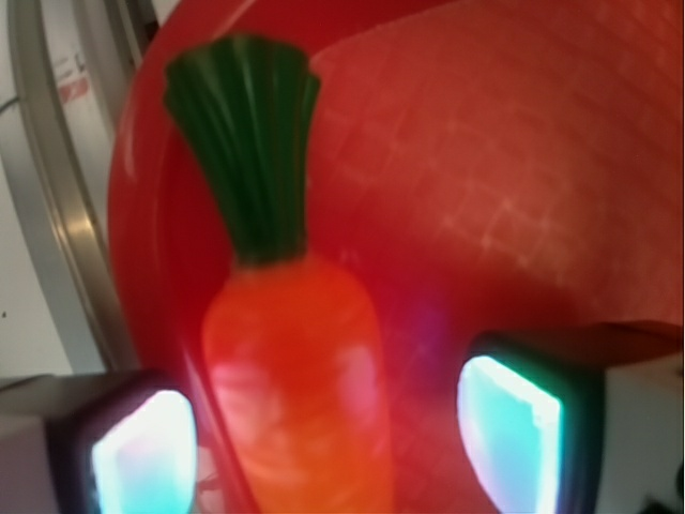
[request] How much distance separates the camera from the surface at (x=26, y=139)?
[reply] about 7.2 centimeters
